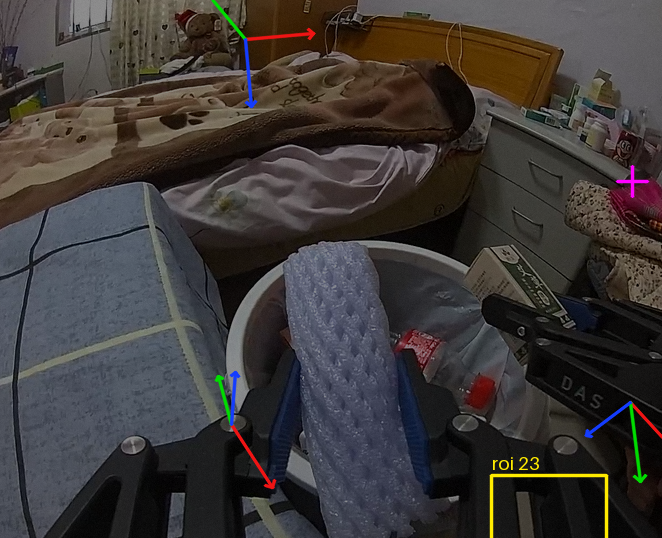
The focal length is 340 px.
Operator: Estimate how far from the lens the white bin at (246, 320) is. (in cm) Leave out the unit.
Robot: 23.9
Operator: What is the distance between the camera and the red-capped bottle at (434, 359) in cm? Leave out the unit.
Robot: 26.7
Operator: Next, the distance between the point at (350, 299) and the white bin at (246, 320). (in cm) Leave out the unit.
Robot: 14.1
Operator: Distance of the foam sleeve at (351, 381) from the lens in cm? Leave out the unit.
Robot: 10.3
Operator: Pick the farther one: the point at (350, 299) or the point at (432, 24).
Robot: point at (432, 24)
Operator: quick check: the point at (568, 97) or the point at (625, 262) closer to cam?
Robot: point at (625, 262)
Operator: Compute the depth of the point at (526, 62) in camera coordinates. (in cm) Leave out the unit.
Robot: 87.2
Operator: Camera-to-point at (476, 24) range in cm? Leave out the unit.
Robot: 106.8
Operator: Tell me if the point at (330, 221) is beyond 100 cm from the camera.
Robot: no
